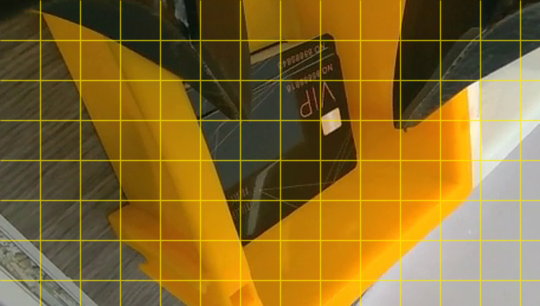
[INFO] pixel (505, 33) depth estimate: 0.079 m.
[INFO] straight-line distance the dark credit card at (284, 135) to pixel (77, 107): 0.074 m.
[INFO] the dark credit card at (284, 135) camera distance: 0.199 m.
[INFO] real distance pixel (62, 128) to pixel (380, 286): 0.227 m.
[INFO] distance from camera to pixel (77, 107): 0.179 m.
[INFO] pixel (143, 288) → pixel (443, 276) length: 0.194 m.
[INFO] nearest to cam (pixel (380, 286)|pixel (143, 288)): Pixel (143, 288).
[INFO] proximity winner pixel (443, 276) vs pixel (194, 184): Pixel (194, 184).
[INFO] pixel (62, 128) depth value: 0.177 m.
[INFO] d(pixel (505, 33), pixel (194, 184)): 0.081 m.
